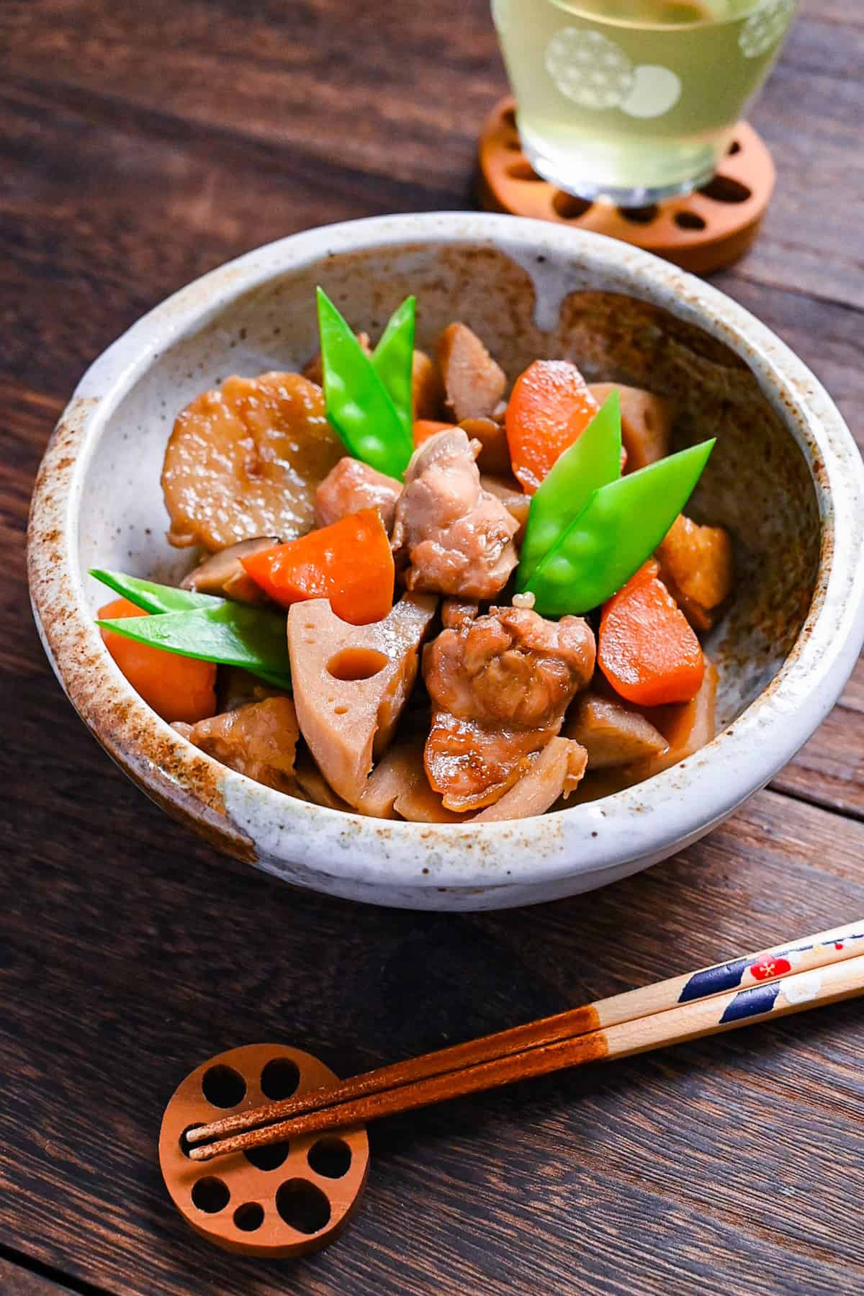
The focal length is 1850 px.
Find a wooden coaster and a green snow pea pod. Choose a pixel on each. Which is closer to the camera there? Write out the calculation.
Wooden coaster: pixel (651, 227), depth: about 58.1 cm
Green snow pea pod: pixel (573, 485), depth: about 43.5 cm
Compare the depths: 43.5 < 58.1
Closer: green snow pea pod
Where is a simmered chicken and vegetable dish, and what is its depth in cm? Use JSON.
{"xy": [430, 581], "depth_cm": 41.7}
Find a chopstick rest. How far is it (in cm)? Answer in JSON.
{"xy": [271, 1174], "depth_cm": 39.0}
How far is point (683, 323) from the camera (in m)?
0.471
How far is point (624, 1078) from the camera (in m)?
0.410
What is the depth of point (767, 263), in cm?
59.7
